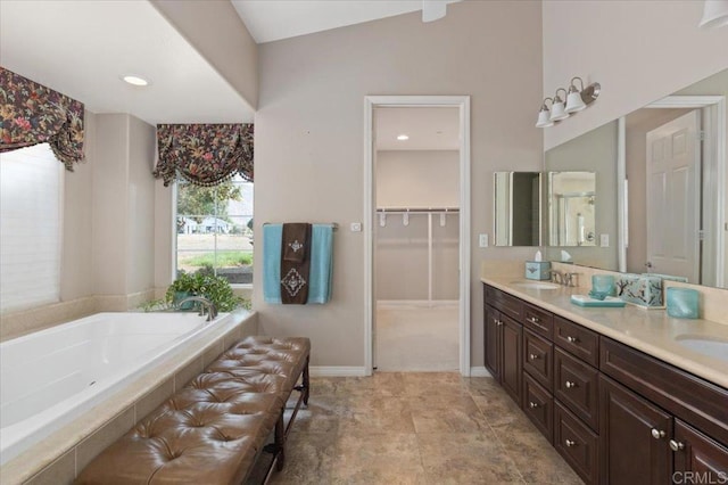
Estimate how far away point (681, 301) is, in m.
1.621
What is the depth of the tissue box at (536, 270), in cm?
293.6
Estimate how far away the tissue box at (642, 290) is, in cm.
186.4
